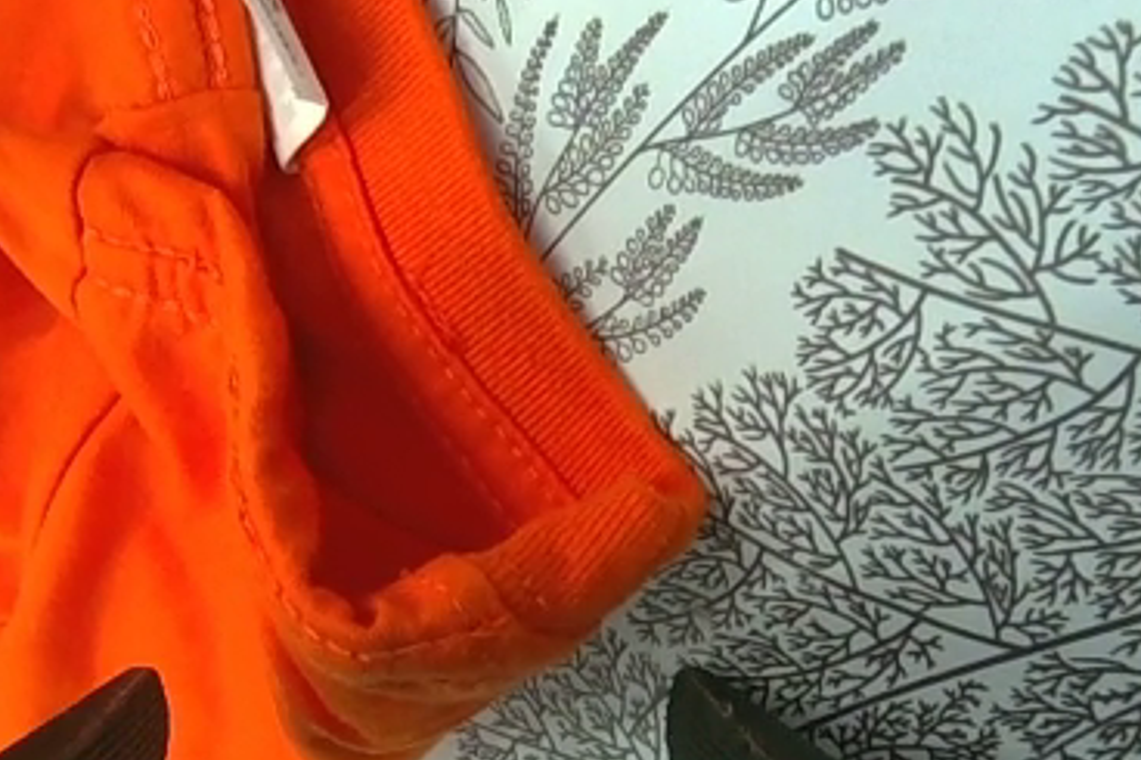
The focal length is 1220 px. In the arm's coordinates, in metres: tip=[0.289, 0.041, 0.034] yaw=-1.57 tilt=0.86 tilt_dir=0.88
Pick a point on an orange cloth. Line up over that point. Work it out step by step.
Orange cloth: at (48, 395)
Going straight down, the gripper lands at: (414, 697)
Gap right in the picture ≈ -0.084 m
Gap up in the picture ≈ 0.022 m
Picture right, in the arm's axes = (cos(yaw), sin(yaw)) = (cos(-1.57), sin(-1.57)) = (0.001, -1.000)
Picture up, in the arm's axes = (-sin(yaw), cos(yaw)) = (1.000, 0.001)
Move = gap right × picture right + gap up × picture up = -0.084 × (0.001, -1.000) + 0.022 × (1.000, 0.001) = (0.022, 0.084) m
New position = tip + move = (0.289, 0.041) + (0.022, 0.084) = (0.311, 0.125) m
Length of the move = √(0.022² + 0.084²) = 0.087 m
Lined up already (within 0.02 m)? 0.087 ≥ 0.02, so no
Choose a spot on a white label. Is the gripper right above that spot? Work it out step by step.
White label: at (296, 100)
Going straight down, the gripper lands at: (414, 697)
Gap right in the picture ≈ -0.021 m
Gap up in the picture ≈ 0.068 m
Picture right, in the arm's axes = (cos(yaw), sin(yaw)) = (cos(-1.57), sin(-1.57)) = (0.001, -1.000)
Picture up, in the arm's axes = (-sin(yaw), cos(yaw)) = (1.000, 0.001)
Move = gap right × picture right + gap up × picture up = -0.021 × (0.001, -1.000) + 0.068 × (1.000, 0.001) = (0.068, 0.021) m
New position = tip + move = (0.289, 0.041) + (0.068, 0.021) = (0.357, 0.062) m
Length of the move = √(0.068² + 0.021²) = 0.071 m
Lined up (within 0.02 m)? 0.071 ≥ 0.02, so no
